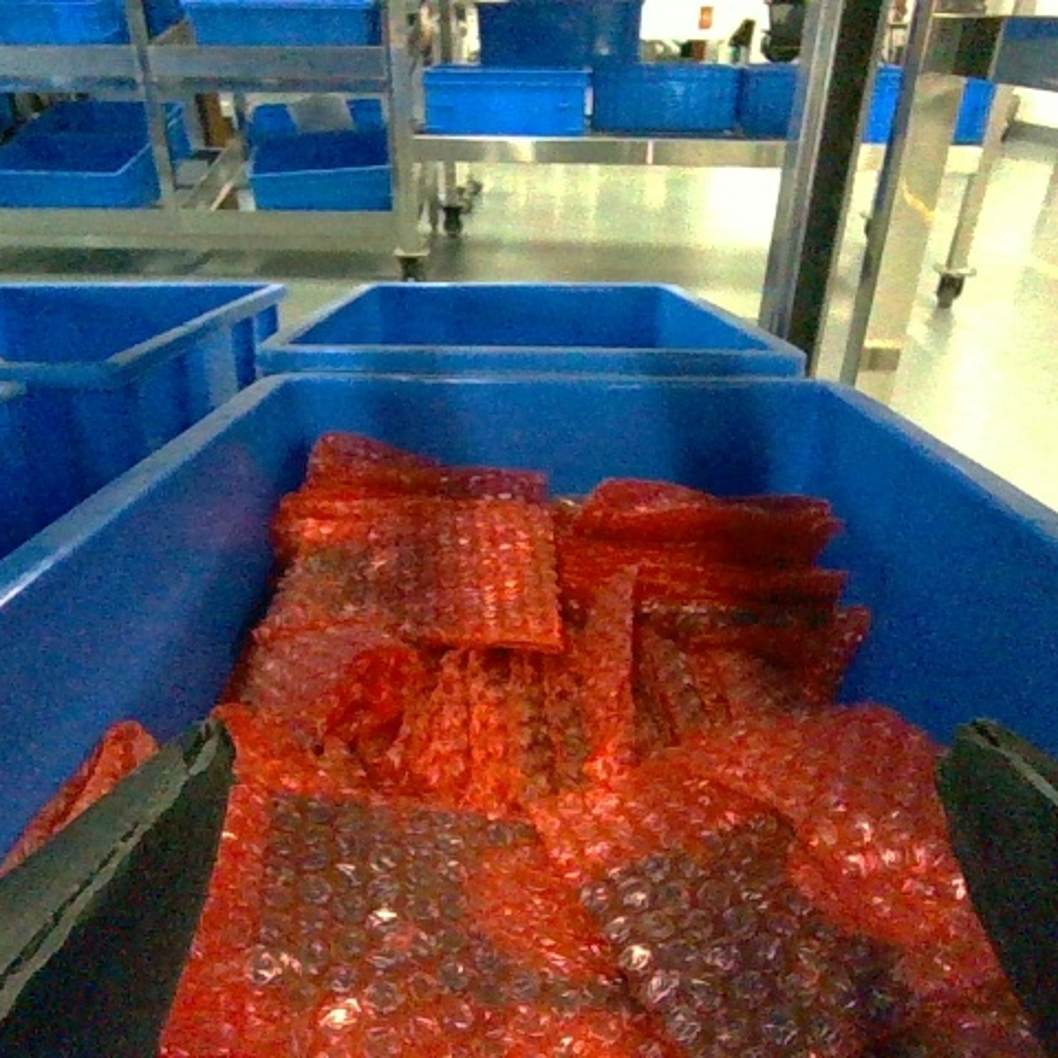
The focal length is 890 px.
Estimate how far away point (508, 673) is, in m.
0.37
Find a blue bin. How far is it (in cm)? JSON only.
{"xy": [393, 329], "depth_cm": 95.8}
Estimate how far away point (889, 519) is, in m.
0.43
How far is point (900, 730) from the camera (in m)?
0.30
